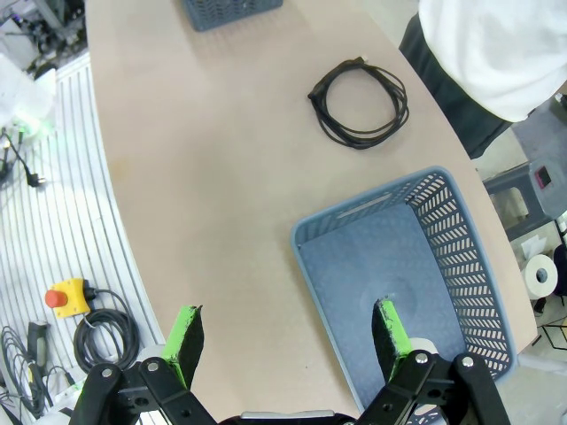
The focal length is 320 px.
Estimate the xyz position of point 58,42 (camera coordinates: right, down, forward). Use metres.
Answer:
(-1.547, -1.205, 1.559)

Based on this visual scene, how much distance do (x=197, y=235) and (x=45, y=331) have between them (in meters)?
0.49

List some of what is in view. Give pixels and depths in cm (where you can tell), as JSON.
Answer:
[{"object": "red stop button", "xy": [59, 297], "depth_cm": 51.3}, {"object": "cable", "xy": [360, 104]}]

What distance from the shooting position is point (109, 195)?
2.109 ft

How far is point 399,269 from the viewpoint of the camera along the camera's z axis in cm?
46.8

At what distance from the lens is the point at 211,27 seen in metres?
0.57

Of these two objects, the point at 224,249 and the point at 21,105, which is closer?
the point at 224,249

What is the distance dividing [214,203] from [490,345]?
47.4 centimetres

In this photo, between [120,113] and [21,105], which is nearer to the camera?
[120,113]

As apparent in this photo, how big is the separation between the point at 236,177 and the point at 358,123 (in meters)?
0.23

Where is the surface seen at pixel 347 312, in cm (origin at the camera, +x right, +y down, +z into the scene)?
(9.4, 13.8, 45.6)

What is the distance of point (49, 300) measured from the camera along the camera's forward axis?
1.636 feet

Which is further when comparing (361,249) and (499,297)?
(361,249)

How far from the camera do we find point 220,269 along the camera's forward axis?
0.47m

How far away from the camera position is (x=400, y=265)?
47.0 cm

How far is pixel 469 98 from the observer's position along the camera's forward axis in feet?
1.77

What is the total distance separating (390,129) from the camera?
1.649ft

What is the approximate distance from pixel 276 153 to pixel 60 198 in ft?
1.81
